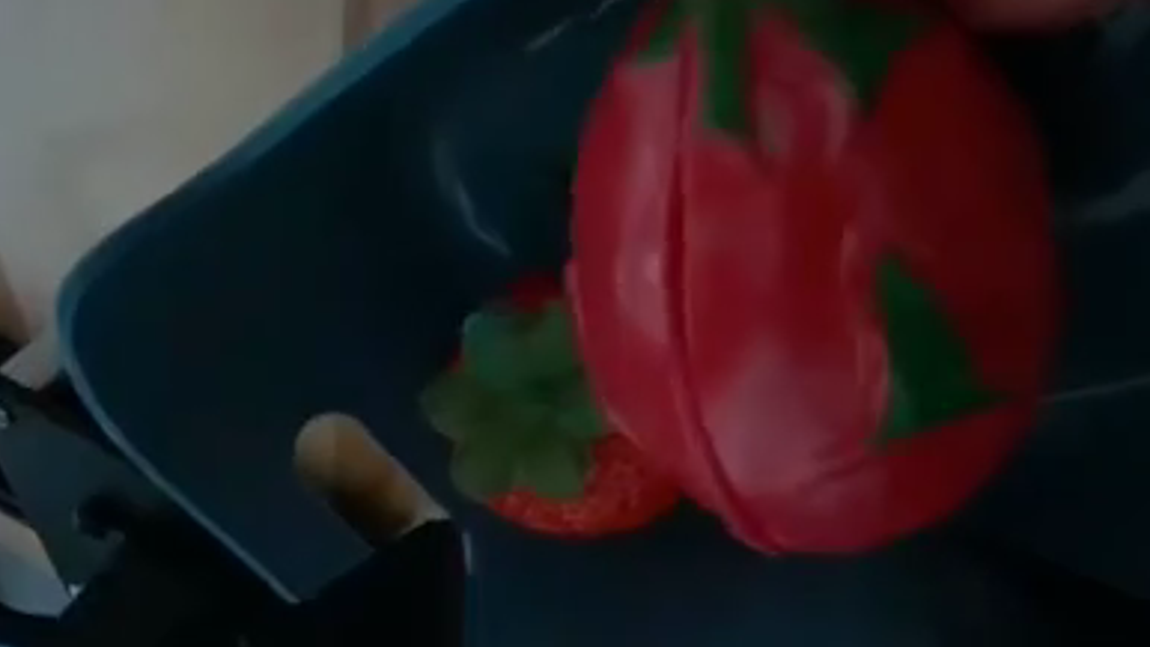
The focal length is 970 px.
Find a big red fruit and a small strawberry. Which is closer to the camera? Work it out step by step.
Big red fruit: pixel (811, 248), depth ≈ 7.8 cm
Small strawberry: pixel (543, 442), depth ≈ 12.0 cm
Compare the depths: 7.8 < 12.0
Closer: big red fruit
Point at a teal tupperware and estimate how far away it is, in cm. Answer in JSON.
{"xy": [242, 248], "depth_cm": 12.1}
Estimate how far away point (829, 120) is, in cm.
7.4
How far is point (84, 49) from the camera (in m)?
0.161
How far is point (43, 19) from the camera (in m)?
0.160
